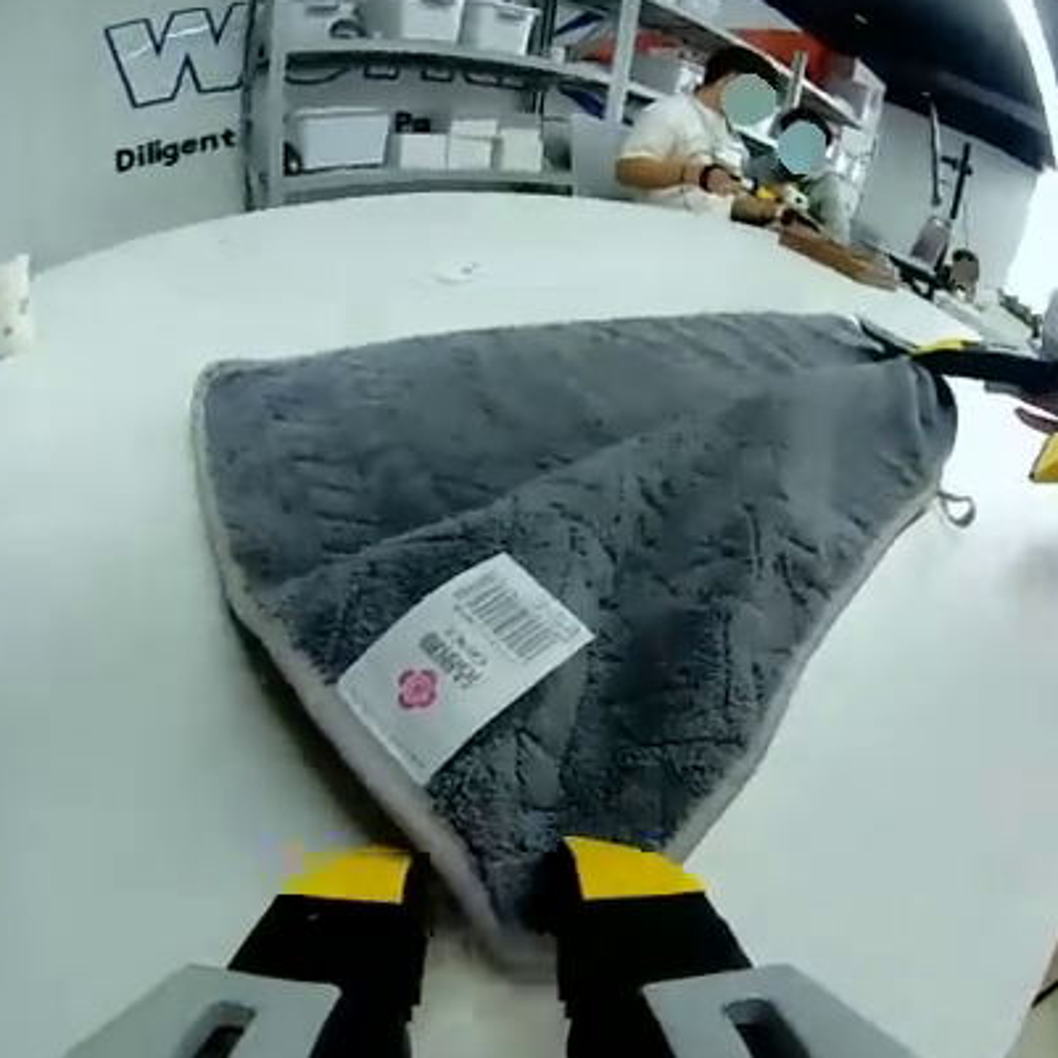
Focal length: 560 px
How long is the white tag @ x=481, y=639 at its longest point? Round it. Around 5 centimetres, longest side.
What gripper opening do I need for the white tag @ x=481, y=639? Round it. Just about 3 centimetres.
i need the depth for the white tag @ x=481, y=639
Round it. Depth: 12 centimetres.
